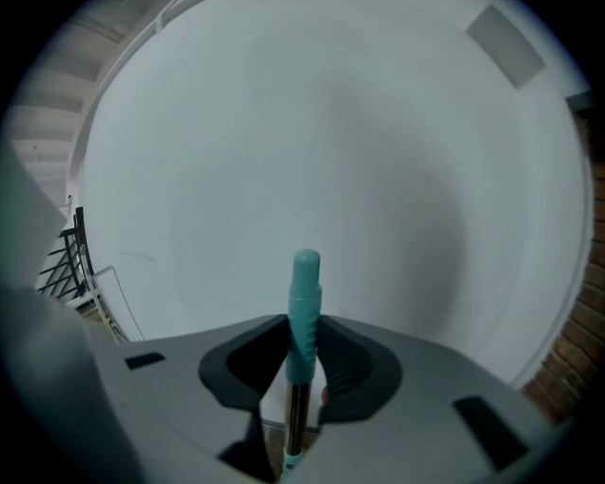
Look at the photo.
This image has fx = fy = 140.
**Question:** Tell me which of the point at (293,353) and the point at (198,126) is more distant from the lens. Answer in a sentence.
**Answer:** Out of the point at (293,353) and the point at (198,126), the one further from the camera is the point at (198,126).

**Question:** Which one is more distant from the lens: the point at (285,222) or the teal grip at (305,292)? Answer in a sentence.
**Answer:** Between the teal grip at (305,292) and the point at (285,222), the one that lies farther from the camera is the point at (285,222).

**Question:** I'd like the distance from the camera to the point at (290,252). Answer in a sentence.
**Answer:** The point at (290,252) lies at roughly 0.200 m from the camera.

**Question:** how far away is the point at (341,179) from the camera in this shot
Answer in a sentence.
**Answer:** From the look of it, the point at (341,179) is 0.171 m from the camera.

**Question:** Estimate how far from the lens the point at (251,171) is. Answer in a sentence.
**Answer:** The distance between the camera and the point at (251,171) comes out to 0.184 m.

